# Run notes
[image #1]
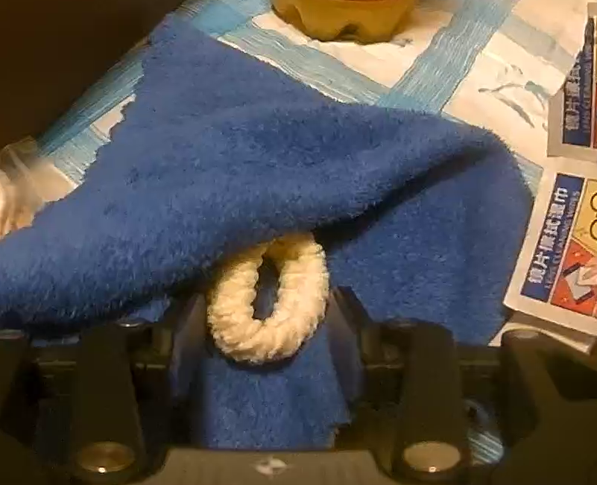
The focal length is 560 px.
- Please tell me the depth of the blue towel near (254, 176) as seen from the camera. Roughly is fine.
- 176 mm
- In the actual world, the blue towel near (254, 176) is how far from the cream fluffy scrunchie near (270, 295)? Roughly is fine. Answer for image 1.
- 39 mm
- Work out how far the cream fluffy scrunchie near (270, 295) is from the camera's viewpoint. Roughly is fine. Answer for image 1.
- 181 mm
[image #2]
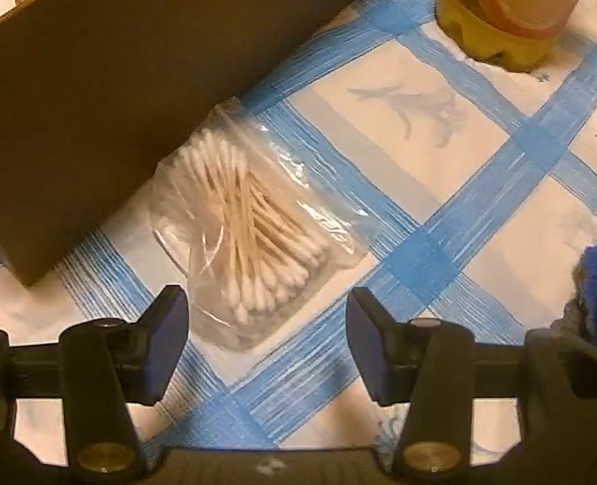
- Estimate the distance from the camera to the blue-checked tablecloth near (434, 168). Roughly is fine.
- 269 mm
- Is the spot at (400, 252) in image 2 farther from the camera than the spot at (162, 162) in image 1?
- yes
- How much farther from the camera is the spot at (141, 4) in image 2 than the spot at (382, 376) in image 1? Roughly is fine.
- 56 mm
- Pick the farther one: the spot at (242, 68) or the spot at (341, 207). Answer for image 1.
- the spot at (242, 68)
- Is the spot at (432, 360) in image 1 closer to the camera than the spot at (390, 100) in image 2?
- yes
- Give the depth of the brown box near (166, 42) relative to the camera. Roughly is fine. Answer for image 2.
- 179 mm
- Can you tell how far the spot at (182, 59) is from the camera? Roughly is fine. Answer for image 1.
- 241 mm
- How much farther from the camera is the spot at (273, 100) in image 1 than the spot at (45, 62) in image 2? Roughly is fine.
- 86 mm
